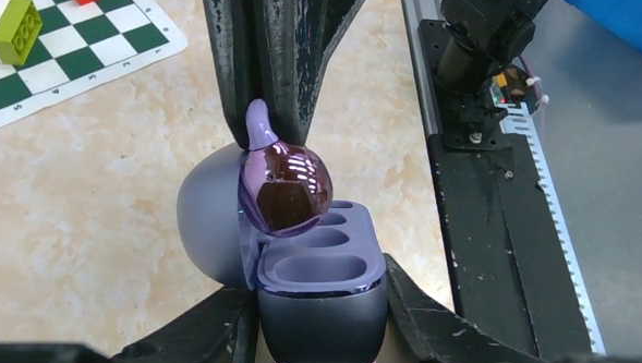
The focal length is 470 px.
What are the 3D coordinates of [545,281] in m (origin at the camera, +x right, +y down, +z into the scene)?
(0.210, 0.094, 0.434)

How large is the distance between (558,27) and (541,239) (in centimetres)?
34.2

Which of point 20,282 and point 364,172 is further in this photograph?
point 364,172

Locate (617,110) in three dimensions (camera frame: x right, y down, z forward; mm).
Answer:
(364, -87, 576)

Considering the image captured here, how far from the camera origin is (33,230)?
393mm

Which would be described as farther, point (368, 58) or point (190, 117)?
point (368, 58)

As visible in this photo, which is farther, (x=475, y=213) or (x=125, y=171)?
(x=475, y=213)

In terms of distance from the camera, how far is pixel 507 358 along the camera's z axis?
0.069 m

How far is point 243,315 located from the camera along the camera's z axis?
0.303 feet

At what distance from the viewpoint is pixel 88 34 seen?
515 mm

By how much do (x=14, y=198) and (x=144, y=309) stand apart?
154 millimetres

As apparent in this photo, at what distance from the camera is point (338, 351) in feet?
0.292

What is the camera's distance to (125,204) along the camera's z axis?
1.370 ft

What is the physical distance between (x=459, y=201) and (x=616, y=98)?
11.25 inches

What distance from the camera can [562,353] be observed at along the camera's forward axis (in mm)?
399

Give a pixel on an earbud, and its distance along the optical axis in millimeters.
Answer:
(287,188), 91 millimeters

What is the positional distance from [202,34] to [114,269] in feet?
0.946

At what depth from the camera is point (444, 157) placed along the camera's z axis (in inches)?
19.61
